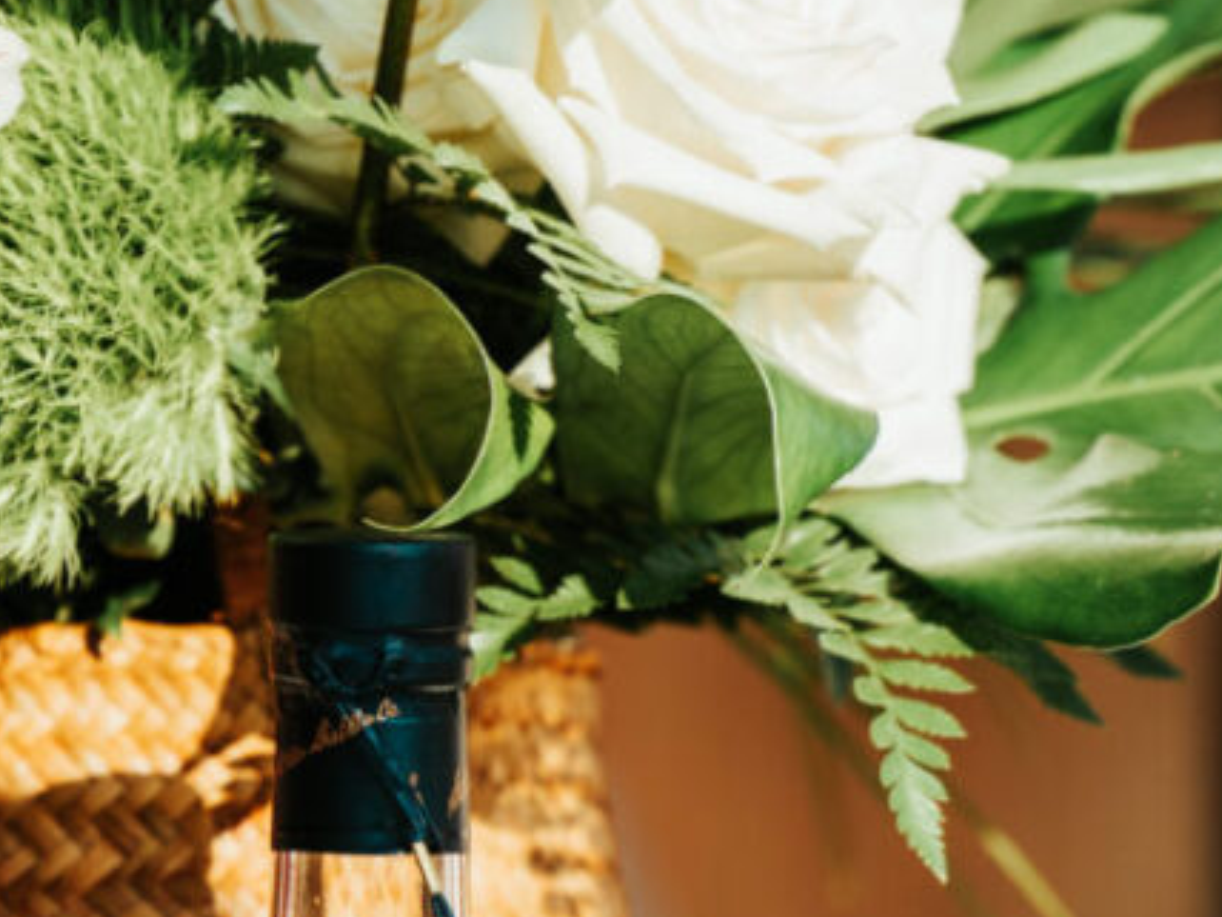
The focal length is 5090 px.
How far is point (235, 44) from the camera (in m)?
0.989
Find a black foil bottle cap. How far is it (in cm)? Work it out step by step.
Position in the image: (372, 692)
Endpoints: (369, 855), (372, 532)
Span in the image = sqrt((372 - 369)^2 + (855 - 532)^2) = 323 px
Physical span: about 5.8 cm
Depth = focal length * physical span / span in the image = 5090 * 5.8 / 323 = 91.4 cm
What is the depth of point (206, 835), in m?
1.010
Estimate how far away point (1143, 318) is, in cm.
107.1
